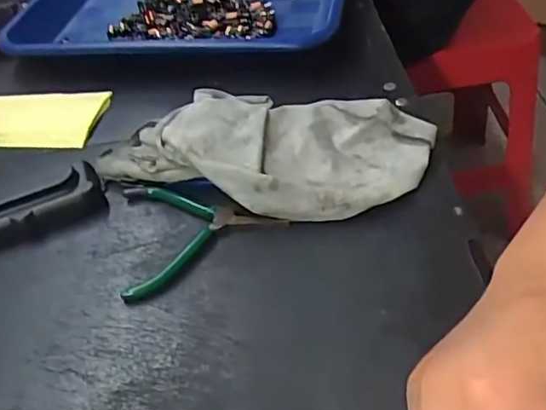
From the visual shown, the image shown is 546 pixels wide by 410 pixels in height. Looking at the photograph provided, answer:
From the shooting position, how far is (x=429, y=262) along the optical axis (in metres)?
0.36

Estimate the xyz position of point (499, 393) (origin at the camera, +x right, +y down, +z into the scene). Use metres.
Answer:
(0.075, 0.062, 0.191)

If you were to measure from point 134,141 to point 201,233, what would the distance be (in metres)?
0.11

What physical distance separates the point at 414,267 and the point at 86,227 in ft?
0.76

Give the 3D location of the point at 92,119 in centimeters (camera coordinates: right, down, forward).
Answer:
(-15.4, -7.3, 50.2)

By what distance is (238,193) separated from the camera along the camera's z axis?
0.38m

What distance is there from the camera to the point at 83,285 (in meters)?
0.38

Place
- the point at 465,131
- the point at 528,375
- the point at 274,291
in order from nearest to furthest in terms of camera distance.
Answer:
the point at 528,375, the point at 274,291, the point at 465,131

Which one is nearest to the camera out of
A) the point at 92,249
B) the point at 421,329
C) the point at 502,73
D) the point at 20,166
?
the point at 421,329

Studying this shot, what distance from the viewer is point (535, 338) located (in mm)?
202

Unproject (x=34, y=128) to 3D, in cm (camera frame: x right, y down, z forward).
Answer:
(-20.5, -6.6, 50.7)

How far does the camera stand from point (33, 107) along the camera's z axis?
52.7cm

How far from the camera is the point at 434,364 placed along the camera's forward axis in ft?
0.73

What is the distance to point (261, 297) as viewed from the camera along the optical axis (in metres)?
0.36

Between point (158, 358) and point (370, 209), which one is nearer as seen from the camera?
point (158, 358)

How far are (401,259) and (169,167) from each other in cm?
17.1

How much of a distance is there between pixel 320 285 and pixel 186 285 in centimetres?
8.6

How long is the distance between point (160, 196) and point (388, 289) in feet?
0.58

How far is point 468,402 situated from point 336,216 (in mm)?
198

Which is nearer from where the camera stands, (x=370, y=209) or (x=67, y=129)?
(x=370, y=209)

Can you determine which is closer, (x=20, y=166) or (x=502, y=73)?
(x=20, y=166)

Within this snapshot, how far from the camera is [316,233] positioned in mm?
387

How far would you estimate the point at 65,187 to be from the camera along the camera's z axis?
16.48 inches
